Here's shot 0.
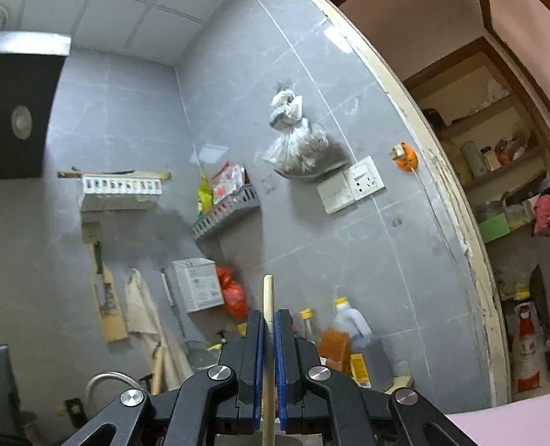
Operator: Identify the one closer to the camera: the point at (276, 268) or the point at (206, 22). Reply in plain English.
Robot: Between the point at (276, 268) and the point at (206, 22), the one closer to the camera is the point at (276, 268).
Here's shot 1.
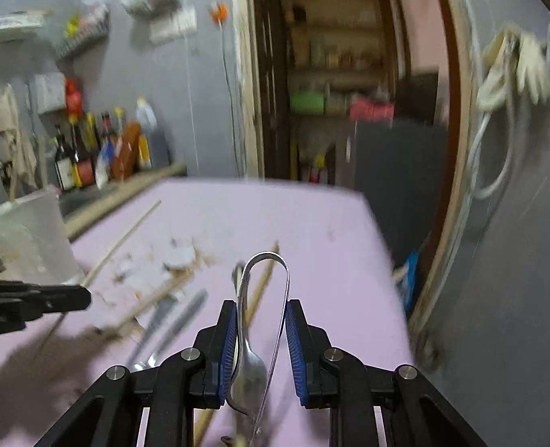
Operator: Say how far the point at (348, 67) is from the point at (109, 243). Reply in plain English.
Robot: Measured point to point, the point at (348, 67) and the point at (109, 243) are 1944 millimetres apart.
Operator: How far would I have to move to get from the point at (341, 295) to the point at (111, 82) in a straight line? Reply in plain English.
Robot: The point at (341, 295) and the point at (111, 82) sit about 1010 millimetres from each other.
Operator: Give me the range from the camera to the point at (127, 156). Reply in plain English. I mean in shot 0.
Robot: The point at (127, 156) lies at roughly 878 millimetres from the camera.
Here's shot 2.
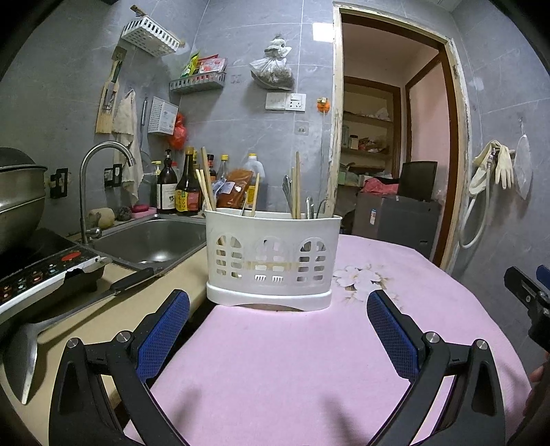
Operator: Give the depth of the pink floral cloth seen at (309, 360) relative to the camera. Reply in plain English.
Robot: From where the picture was taken, the pink floral cloth seen at (309, 360) is about 185 millimetres away.
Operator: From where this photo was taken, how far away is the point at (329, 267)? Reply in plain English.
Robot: Seen from the camera, the point at (329, 267) lies at a depth of 278 millimetres.
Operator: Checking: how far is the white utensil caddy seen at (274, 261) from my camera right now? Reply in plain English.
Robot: The white utensil caddy seen at (274, 261) lies at roughly 259 millimetres from the camera.
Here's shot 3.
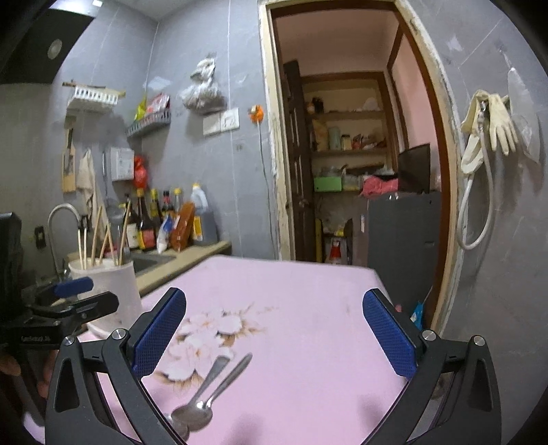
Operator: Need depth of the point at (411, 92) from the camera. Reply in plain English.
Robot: The point at (411, 92) appears at a camera distance of 1026 millimetres.
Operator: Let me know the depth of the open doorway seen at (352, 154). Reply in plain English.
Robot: Relative to the camera, the open doorway seen at (352, 154) sits at a depth of 1789 millimetres.
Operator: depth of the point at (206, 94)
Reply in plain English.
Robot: The camera is separated from the point at (206, 94) by 681 millimetres.
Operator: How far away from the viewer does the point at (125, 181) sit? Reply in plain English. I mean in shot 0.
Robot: The image puts the point at (125, 181) at a depth of 708 millimetres.
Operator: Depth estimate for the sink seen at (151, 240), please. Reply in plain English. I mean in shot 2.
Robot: The sink seen at (151, 240) lies at roughly 670 millimetres from the camera.
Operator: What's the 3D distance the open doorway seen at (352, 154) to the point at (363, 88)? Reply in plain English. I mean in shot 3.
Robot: The vector from the open doorway seen at (352, 154) to the point at (363, 88) has a length of 744 millimetres.
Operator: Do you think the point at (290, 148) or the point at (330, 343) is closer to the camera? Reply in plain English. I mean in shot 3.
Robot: Measured from the camera, the closer of the point at (290, 148) and the point at (330, 343) is the point at (330, 343).
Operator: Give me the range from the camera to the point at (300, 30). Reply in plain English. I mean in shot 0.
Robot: The distance between the lens and the point at (300, 30) is 758 millimetres.
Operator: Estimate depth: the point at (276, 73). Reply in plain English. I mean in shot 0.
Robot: The point at (276, 73) is at a depth of 828 millimetres.
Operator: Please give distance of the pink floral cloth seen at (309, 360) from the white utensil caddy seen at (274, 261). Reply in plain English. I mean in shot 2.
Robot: The direct distance between the pink floral cloth seen at (309, 360) and the white utensil caddy seen at (274, 261) works out to 127 millimetres.
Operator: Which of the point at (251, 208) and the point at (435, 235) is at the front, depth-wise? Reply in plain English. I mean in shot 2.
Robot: In the depth comparison of the point at (251, 208) and the point at (435, 235), the closer one is the point at (251, 208).
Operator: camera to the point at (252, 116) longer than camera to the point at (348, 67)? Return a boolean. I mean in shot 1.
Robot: false
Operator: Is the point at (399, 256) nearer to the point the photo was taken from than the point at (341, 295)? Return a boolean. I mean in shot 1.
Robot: false
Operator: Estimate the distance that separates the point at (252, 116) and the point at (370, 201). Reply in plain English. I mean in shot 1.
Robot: distance from the point at (252, 116) to the point at (370, 201) is roughly 669 millimetres
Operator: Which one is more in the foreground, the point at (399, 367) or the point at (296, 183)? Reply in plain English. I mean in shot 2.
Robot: When the point at (399, 367) and the point at (296, 183) are compared by distance to the camera, the closer is the point at (399, 367).
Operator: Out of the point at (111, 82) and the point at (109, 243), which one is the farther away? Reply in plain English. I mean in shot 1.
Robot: Depth comparison of the point at (111, 82) and the point at (109, 243): the farther is the point at (111, 82).
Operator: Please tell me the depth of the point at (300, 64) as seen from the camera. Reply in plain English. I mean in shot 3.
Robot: Looking through the camera, the point at (300, 64) is about 1649 millimetres away.
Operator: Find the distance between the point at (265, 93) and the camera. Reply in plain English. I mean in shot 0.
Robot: The point at (265, 93) is at a depth of 858 millimetres.
